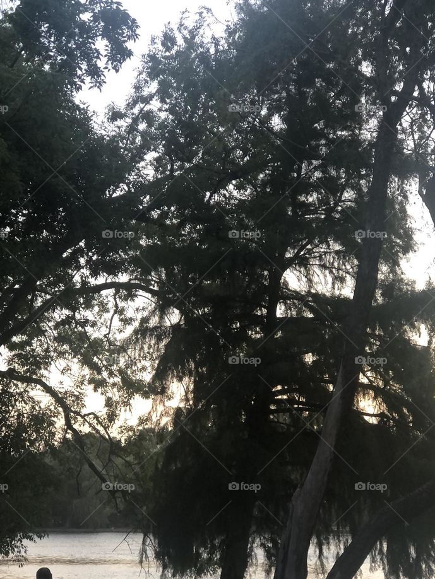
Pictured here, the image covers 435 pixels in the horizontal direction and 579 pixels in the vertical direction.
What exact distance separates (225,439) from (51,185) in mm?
6539

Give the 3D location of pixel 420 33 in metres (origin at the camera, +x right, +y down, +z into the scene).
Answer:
(3.21, -4.04, 13.59)

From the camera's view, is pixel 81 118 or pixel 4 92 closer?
pixel 4 92

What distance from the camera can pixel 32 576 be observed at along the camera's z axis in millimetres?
51671

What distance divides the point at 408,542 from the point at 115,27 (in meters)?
10.8

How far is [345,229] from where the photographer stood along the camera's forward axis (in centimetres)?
1646

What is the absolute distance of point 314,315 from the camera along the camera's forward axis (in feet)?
57.0

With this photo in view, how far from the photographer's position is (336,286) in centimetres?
1787

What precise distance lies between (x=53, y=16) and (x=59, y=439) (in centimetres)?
828

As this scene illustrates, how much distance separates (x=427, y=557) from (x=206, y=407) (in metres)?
5.20

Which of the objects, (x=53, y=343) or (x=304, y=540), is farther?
(x=53, y=343)

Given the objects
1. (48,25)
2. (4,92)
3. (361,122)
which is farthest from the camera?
(361,122)

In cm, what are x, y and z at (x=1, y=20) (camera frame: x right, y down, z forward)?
(-317, -395, 1277)

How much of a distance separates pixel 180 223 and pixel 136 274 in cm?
140

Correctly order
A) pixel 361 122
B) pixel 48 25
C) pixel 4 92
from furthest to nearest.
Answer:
pixel 361 122 → pixel 48 25 → pixel 4 92

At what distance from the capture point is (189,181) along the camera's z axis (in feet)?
55.2

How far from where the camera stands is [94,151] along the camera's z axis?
13184mm

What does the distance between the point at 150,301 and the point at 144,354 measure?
3.80 feet

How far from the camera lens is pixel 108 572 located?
173 ft

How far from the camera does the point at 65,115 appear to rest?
12.1 m

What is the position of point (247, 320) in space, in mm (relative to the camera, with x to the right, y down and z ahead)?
(614, 648, 17652)

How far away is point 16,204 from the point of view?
474 inches
